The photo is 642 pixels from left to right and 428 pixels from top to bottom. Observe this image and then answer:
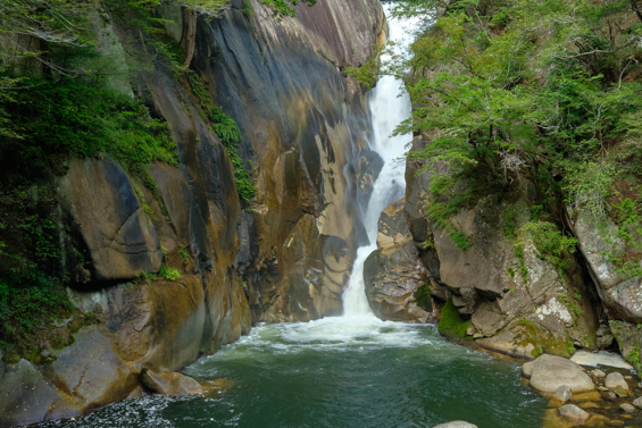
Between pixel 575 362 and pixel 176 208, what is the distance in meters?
10.1

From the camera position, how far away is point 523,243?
1358 centimetres

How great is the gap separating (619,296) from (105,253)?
11352 millimetres

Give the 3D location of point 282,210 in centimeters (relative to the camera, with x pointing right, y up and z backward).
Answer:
(-126, 5, -1846)

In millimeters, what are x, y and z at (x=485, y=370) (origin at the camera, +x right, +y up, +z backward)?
(3844, -3647, -11193)

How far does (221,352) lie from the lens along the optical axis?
43.7ft

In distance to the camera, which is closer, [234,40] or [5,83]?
[5,83]

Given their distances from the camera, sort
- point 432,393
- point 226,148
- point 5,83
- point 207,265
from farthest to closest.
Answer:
point 226,148 > point 207,265 > point 432,393 > point 5,83

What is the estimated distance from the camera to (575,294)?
12.6 meters

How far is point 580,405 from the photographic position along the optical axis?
886 cm

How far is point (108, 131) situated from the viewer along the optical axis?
37.0 feet

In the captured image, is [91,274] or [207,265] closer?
[91,274]

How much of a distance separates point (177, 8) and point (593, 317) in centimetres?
1371

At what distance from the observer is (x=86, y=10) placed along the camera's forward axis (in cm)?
1127

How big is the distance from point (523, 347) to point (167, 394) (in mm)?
8324

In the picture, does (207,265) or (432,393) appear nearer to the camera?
(432,393)

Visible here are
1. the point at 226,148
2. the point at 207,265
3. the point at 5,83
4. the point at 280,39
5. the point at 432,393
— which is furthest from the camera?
the point at 280,39

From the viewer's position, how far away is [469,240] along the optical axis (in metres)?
14.9

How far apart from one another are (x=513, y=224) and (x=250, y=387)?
8.63 metres

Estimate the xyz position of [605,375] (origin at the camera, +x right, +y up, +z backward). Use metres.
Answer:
(6.14, -3.48, -10.11)

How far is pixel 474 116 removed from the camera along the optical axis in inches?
512

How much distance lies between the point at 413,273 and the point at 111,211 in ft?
36.5

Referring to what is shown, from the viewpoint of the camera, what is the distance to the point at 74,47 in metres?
10.8
